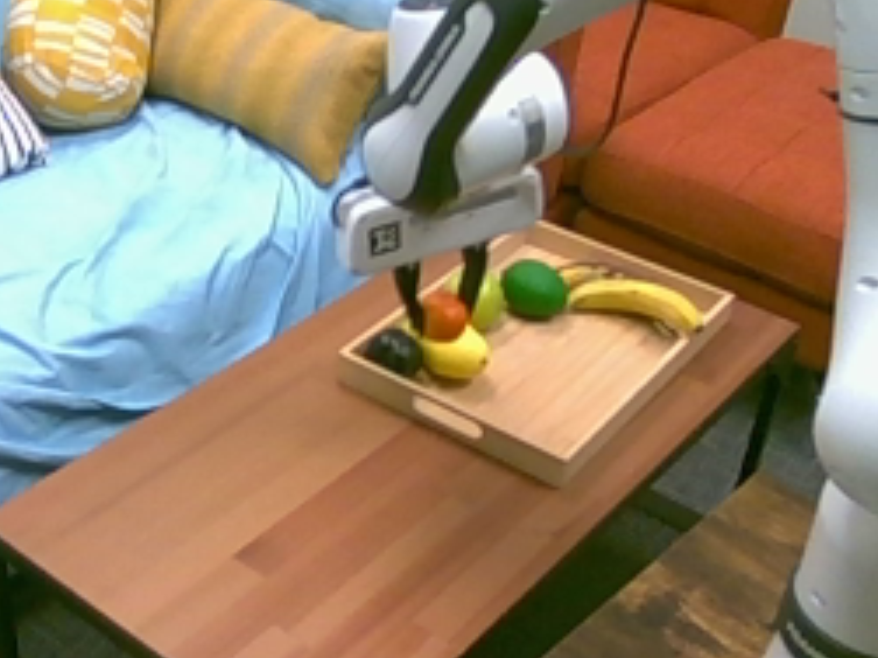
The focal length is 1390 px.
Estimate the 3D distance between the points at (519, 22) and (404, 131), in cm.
14.4
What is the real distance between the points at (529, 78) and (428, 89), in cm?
11.9
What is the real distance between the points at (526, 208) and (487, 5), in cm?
35.9
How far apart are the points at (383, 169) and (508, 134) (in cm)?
10.2
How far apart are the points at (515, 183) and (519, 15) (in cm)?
33.2
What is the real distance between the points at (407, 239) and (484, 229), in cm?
7.9
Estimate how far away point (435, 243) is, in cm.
128.4
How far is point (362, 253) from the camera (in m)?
1.26
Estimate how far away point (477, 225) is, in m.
1.29
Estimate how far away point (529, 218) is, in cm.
130.4
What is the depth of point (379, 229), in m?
1.26
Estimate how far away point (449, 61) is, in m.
1.01
